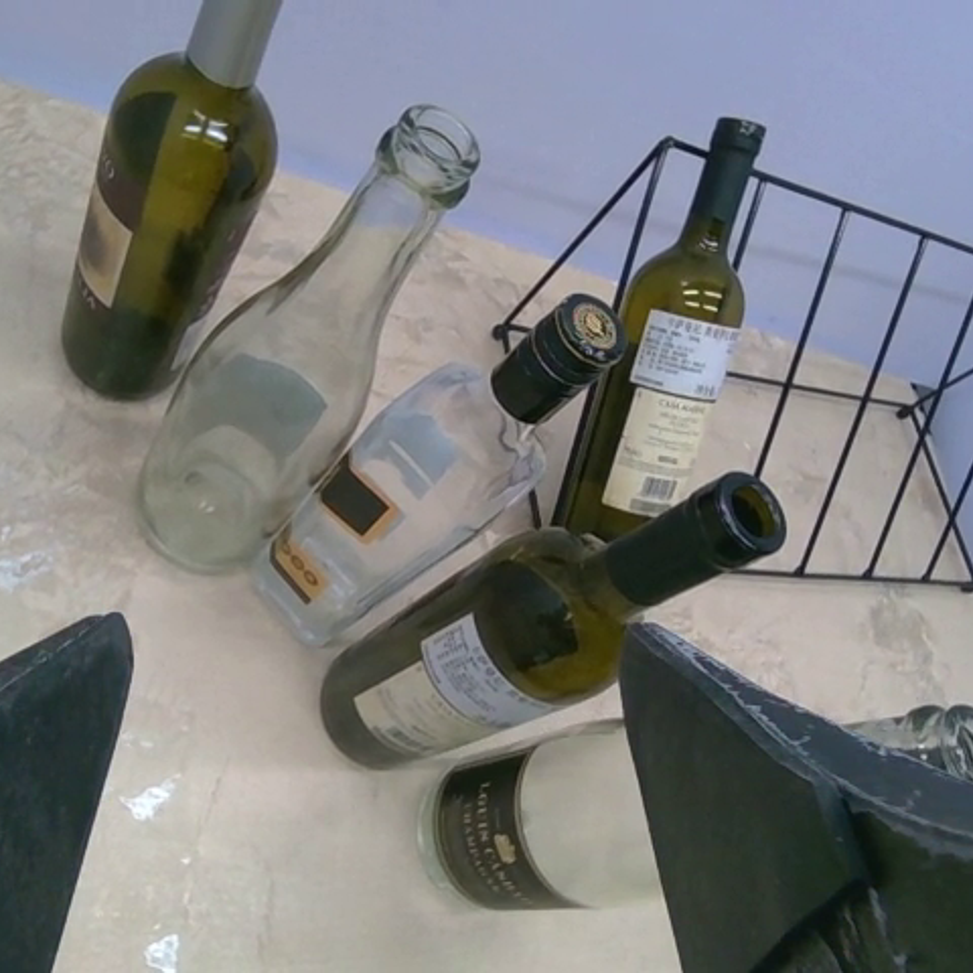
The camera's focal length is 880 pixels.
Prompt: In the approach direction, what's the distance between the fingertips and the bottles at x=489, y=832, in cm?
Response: 7.6

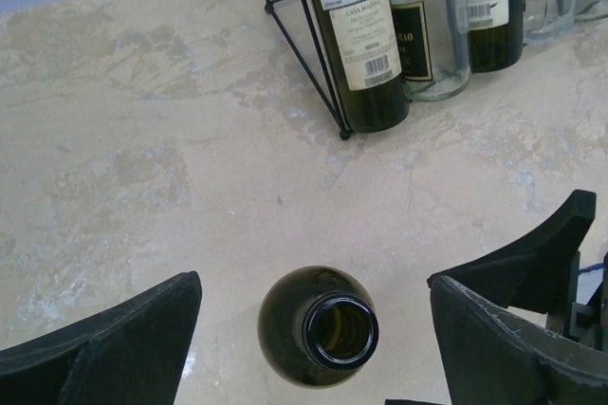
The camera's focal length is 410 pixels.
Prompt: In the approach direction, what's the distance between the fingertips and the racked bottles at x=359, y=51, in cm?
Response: 29.0

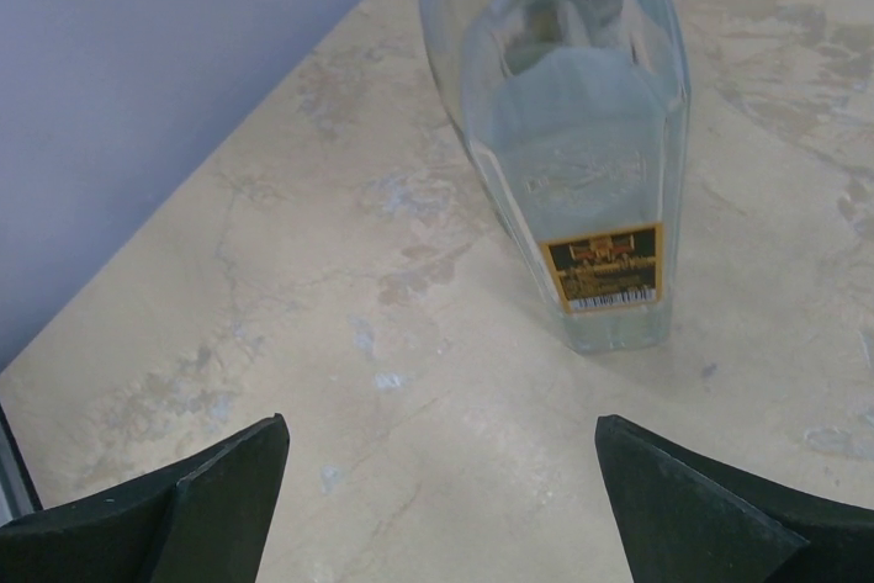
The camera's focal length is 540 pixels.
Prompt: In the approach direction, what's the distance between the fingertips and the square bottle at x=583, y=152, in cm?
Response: 6.2

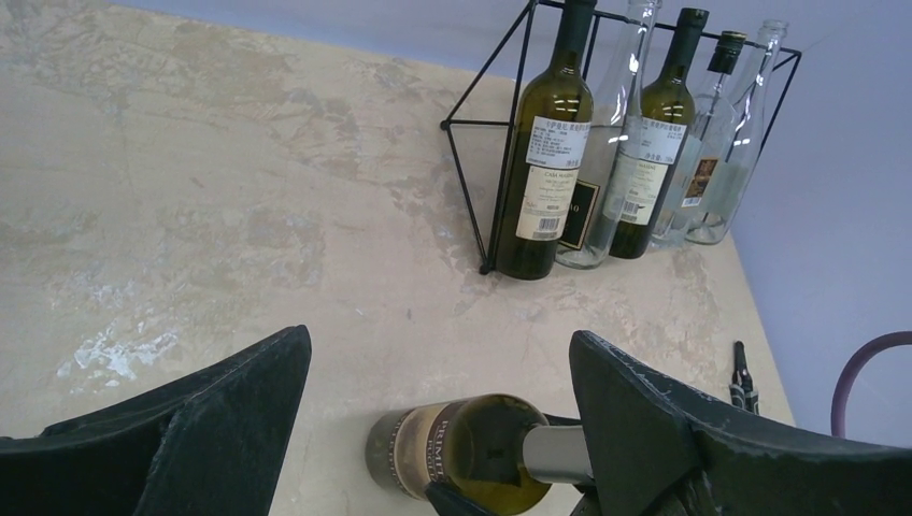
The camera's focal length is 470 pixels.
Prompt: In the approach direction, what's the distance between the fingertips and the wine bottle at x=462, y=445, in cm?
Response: 2.3

